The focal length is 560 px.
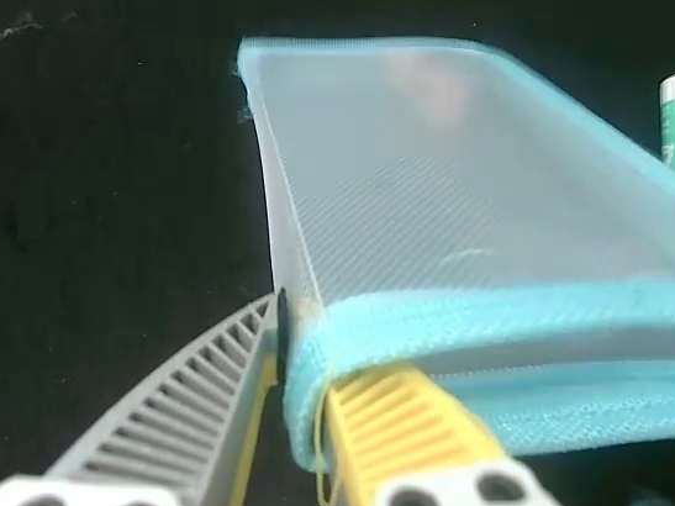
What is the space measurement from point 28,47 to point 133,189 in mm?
95

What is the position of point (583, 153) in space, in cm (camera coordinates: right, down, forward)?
(9.1, -3.7, 20.7)

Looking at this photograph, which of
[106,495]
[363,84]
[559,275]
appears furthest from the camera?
[363,84]

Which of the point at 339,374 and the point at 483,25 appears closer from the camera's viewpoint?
the point at 339,374

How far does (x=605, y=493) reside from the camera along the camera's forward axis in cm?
23.1

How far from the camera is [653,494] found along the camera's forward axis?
9.22 inches

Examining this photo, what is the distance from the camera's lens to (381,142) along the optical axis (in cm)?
21.2

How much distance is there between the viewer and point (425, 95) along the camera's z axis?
0.760 ft

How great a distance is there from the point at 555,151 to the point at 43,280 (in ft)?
0.779

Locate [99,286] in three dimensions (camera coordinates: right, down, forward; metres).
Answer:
(-0.114, 0.016, 0.271)

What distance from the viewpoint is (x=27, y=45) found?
0.286m

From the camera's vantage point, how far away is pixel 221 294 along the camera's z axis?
269 millimetres

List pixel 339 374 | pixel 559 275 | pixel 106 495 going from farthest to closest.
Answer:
pixel 559 275 > pixel 339 374 > pixel 106 495

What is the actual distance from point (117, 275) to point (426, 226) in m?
0.163

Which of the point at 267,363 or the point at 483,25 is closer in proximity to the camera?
the point at 267,363

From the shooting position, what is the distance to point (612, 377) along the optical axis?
0.429 feet

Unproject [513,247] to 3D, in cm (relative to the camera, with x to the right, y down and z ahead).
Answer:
(5.6, -0.2, 17.9)

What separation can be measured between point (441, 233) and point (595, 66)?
0.488 ft

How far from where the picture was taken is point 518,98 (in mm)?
232

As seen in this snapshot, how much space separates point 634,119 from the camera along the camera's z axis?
0.260 m

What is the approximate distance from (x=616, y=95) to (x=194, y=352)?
24.1 cm

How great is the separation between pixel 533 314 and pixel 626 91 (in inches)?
7.89
